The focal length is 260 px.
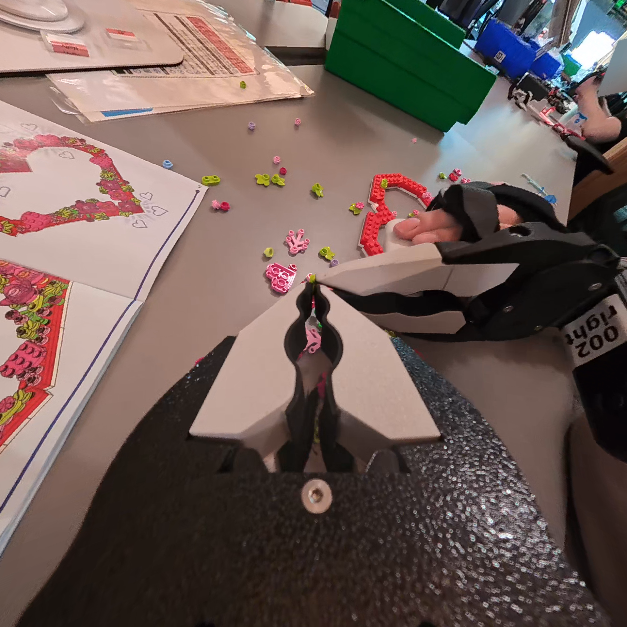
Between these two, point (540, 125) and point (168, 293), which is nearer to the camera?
point (168, 293)

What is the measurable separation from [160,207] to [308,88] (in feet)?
1.039

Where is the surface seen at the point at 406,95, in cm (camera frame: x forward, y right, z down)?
(46.8, 16.5, -38.8)

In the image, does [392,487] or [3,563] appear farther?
[3,563]

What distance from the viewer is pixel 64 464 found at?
12.4 centimetres

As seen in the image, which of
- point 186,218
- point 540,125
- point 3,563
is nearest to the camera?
point 3,563

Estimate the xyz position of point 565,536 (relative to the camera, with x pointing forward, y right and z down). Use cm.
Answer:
(20.7, 19.8, 17.5)

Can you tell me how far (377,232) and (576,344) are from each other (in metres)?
0.184

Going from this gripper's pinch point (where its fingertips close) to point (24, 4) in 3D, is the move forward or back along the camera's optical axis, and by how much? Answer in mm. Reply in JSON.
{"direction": "forward", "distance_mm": 81}

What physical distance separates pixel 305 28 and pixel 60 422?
0.707 m

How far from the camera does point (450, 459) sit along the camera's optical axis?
0.195 ft

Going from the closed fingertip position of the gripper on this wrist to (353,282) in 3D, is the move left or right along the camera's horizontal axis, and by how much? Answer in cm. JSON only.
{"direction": "right", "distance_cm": 2.2}

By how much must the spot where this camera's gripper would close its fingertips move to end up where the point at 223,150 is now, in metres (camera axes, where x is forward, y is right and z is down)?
(0.110, -0.090, -0.147)

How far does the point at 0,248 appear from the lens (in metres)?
0.151

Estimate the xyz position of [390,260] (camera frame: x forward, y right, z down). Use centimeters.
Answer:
(13.7, 4.0, -2.7)

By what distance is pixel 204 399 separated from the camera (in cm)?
7.2

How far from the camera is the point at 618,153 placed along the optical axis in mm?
1148

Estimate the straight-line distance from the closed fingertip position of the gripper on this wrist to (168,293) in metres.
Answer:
0.102

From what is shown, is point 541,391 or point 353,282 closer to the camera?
point 353,282

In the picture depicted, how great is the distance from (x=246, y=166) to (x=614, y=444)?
327 mm

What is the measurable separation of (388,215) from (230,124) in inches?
7.91

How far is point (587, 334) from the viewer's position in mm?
152

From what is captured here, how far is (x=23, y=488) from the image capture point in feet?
0.373

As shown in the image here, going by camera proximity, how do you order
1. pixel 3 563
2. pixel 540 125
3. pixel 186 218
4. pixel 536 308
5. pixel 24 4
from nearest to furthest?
1. pixel 3 563
2. pixel 536 308
3. pixel 186 218
4. pixel 24 4
5. pixel 540 125

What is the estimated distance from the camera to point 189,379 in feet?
0.258

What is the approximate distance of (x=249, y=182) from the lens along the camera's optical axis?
10.05 inches

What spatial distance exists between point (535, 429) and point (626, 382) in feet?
0.517
